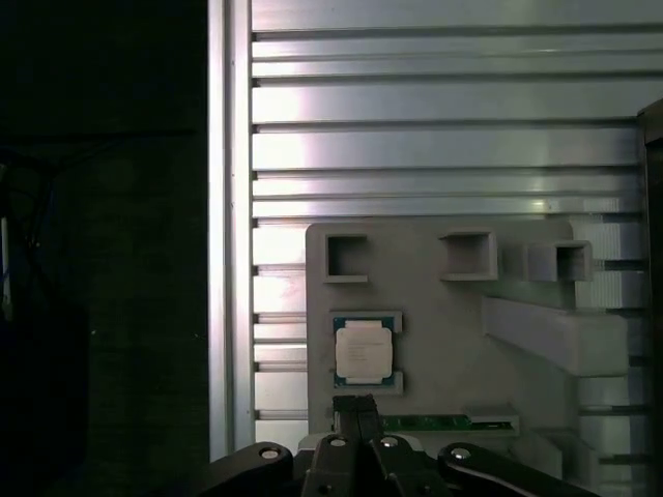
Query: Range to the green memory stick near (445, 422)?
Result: approximately 31.5 cm
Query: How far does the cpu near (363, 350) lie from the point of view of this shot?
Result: approximately 31.7 cm
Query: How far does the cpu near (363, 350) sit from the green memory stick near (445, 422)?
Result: approximately 8.5 cm
